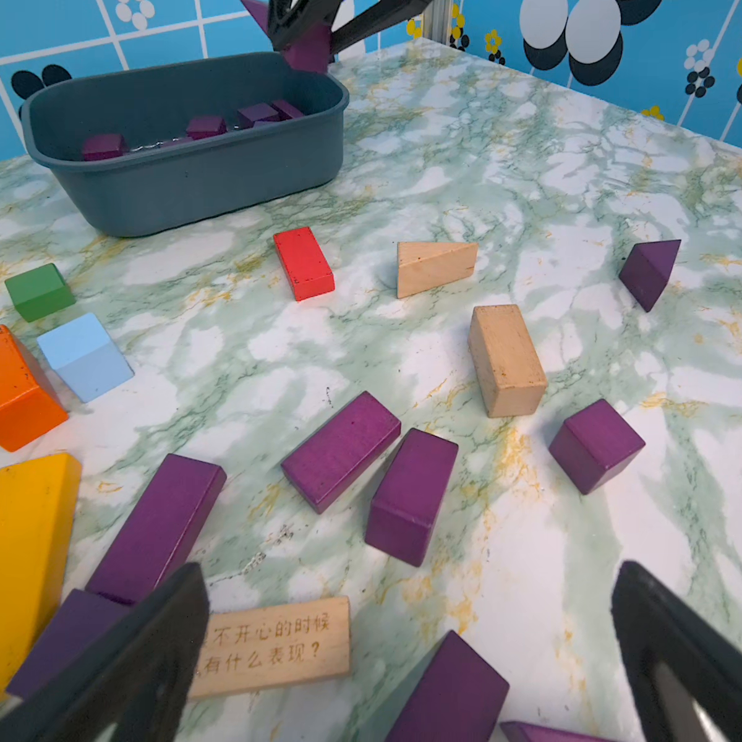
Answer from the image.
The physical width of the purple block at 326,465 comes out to 3 cm.
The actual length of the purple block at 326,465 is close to 6 cm.
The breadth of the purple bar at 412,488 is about 3 cm.
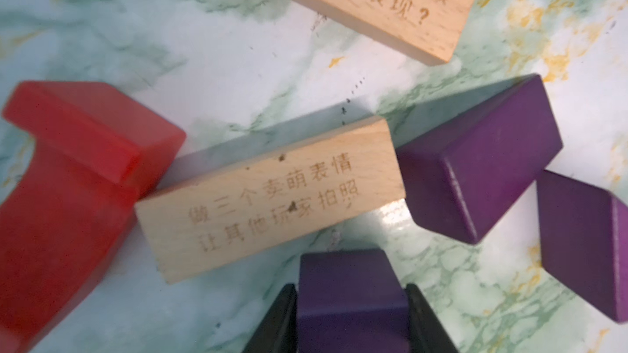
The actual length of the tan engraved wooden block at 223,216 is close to 8 cm.
